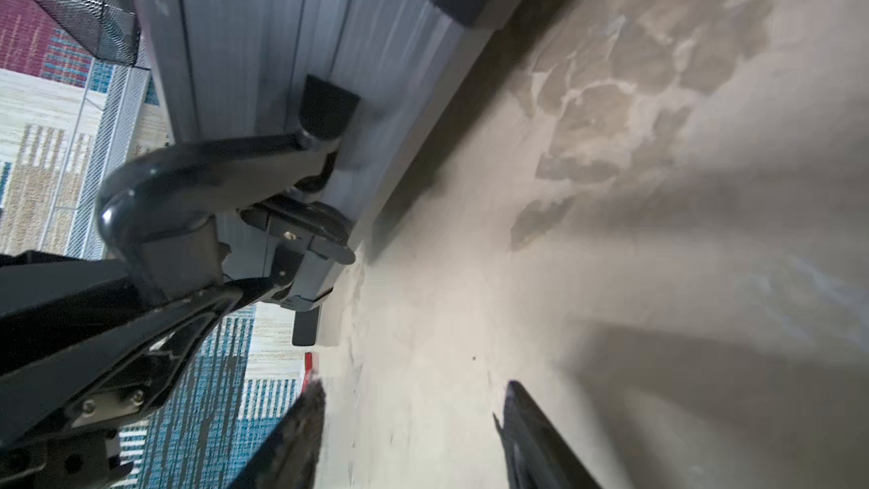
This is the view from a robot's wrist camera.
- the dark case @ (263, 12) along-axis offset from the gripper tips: 4.7 cm
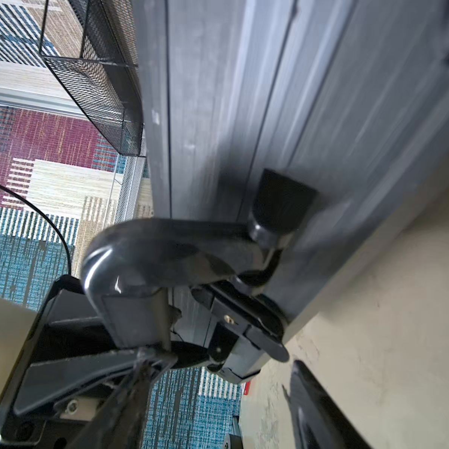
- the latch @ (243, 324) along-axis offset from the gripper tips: 2.7 cm
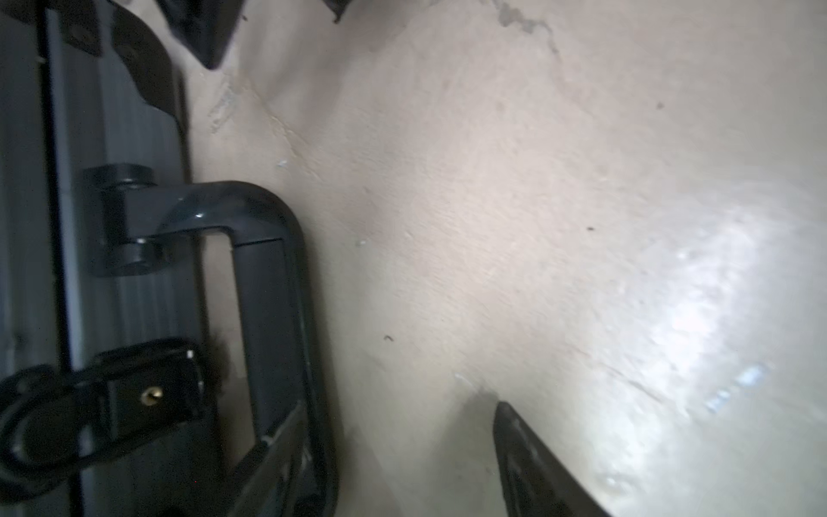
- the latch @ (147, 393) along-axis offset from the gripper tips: 1.1 cm
